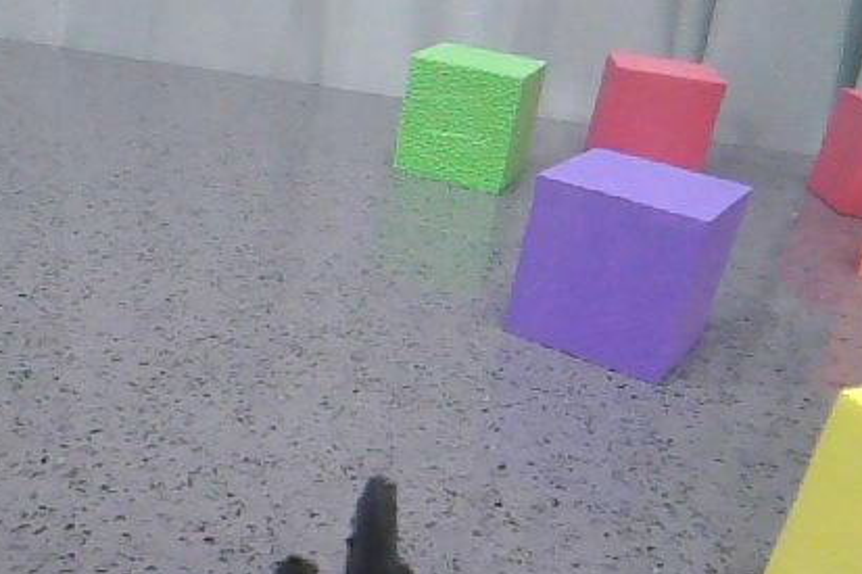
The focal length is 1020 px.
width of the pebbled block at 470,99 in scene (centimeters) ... 7
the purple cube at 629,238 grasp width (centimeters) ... 7
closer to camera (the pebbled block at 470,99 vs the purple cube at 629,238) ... purple cube
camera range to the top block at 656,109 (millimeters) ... 584
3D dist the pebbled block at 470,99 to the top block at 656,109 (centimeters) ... 13
